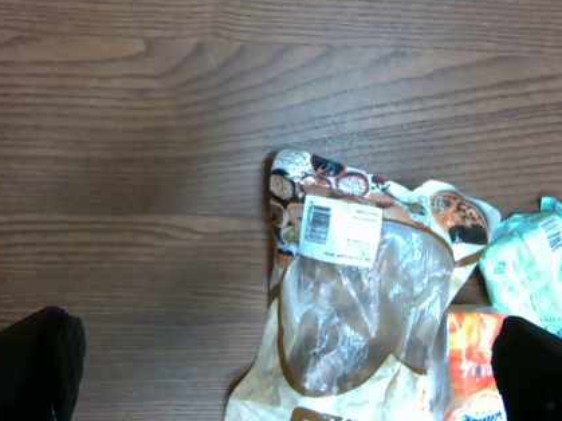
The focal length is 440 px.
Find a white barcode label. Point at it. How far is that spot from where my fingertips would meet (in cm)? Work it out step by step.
Where the fingertips would meet: at (280, 335), depth ~ 9.5 cm
White barcode label: at (341, 225), depth ~ 27.0 cm
Forward = object depth - fingertip depth = 27.0 - 9.5 = 17.5 cm
Right of the fingertips ~ 3.6 cm
Down from the fingertips ~ -0.6 cm
Straight-line distance = sqrt(forward**2 + right**2 + down**2) = sqrt(17.5**2 + 3.6**2 + (-0.6)**2) = 17.9 cm
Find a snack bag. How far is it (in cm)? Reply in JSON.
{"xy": [543, 282], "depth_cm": 31.3}
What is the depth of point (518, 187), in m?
0.331
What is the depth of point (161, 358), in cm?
31.0
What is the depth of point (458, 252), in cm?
28.0
